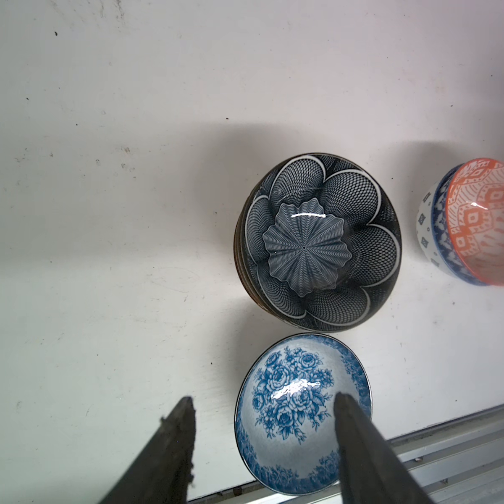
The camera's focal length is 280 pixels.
What's the approach-axis offset to the blue-and-white bowl at column 429, row 223 from the fingertips? Use a full sentence.
Answer: Measured along the approach axis, the fingertips are short of the blue-and-white bowl at column 429, row 223 by 19.4 centimetres.
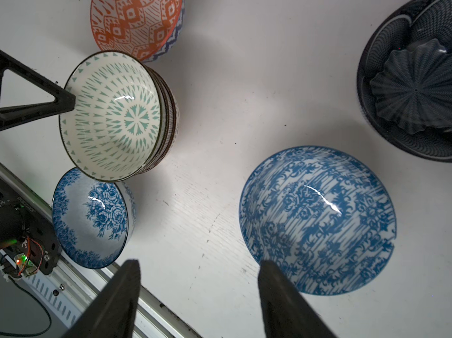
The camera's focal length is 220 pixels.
What's the approach-axis offset to the blue bowl at column 317, row 220 from the fingertips? Use a full sentence.
Answer: Measured along the approach axis, the fingertips are short of the blue bowl at column 317, row 220 by 10.6 centimetres.
